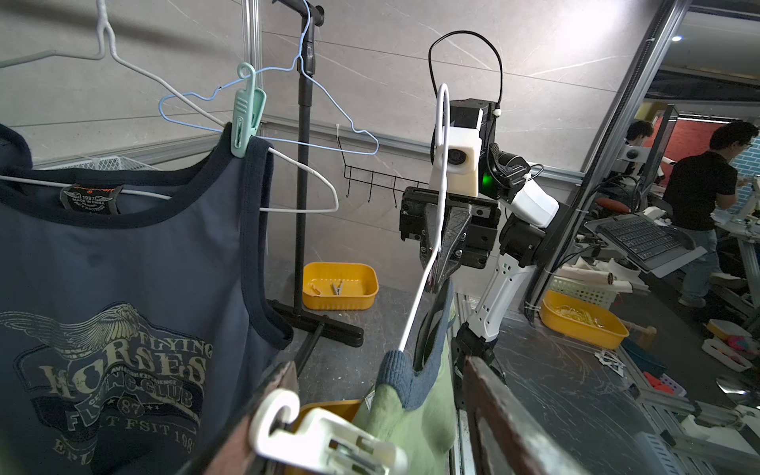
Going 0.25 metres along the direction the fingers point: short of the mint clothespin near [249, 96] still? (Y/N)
N

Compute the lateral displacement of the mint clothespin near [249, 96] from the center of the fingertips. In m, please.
0.106 metres left

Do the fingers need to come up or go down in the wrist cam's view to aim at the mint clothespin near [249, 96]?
up

